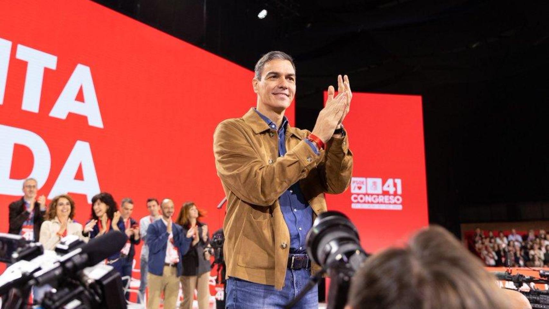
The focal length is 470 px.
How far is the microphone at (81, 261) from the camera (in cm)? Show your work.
Edge pixels: (35, 283), (125, 234)
Actual size across the view ≈ 16.5 cm
Size in the image = √((125 − 35)² + (283 − 234)²) = 102 px
Distance = focal length × actual size ÷ size in the image = 470 × 16.5 ÷ 102 = 76.0 cm
